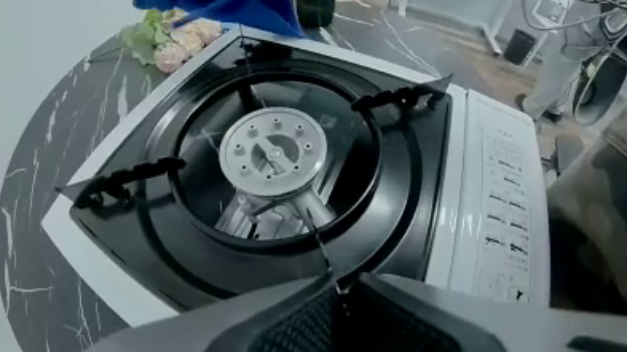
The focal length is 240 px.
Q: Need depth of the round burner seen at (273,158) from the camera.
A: Estimated at 15.0 cm.
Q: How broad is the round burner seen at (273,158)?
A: Probably around 6.6 cm.
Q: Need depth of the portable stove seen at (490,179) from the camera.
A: Depth: 14.6 cm.
